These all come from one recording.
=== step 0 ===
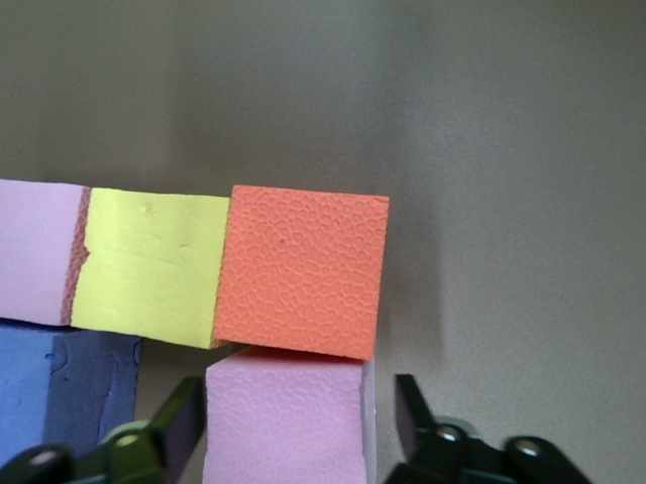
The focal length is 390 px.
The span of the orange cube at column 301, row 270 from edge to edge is 6.0 cm.
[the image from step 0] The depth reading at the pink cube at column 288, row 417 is 12.9 cm.
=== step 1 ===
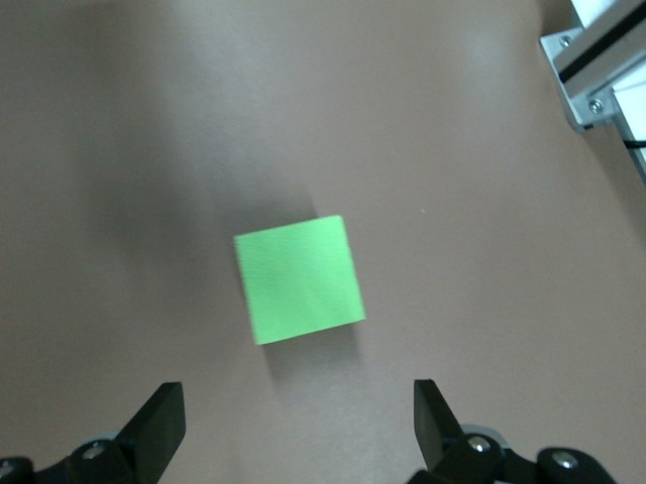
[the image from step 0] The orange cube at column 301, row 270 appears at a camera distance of 14.4 cm.
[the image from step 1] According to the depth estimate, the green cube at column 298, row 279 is 21.4 cm from the camera.
